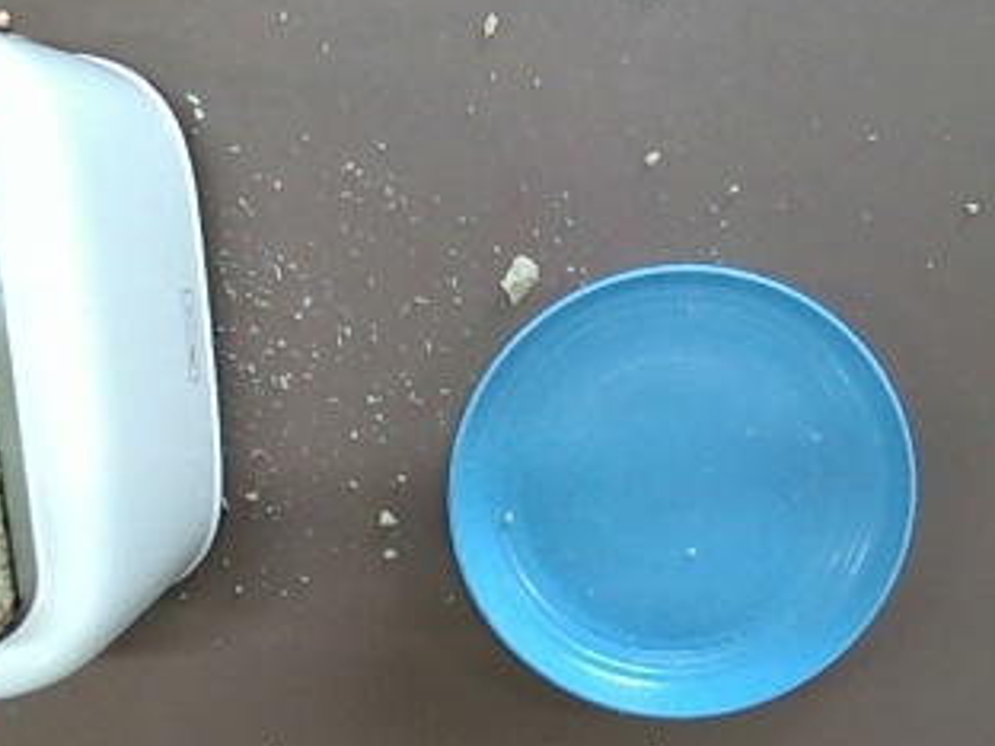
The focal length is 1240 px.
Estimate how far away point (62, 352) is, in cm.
38.8
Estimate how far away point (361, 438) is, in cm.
54.8
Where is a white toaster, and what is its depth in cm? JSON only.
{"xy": [103, 320], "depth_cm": 40.5}
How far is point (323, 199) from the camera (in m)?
0.527
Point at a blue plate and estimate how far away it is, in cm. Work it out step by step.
Pixel: (684, 486)
Edges: (448, 492), (916, 492)
Size in the image = 916 - 448 = 468 px
Physical size ≈ 19.8 cm
Depth = focal length × physical size / size in the image = 1240 × 19.8 / 468 = 52.5 cm
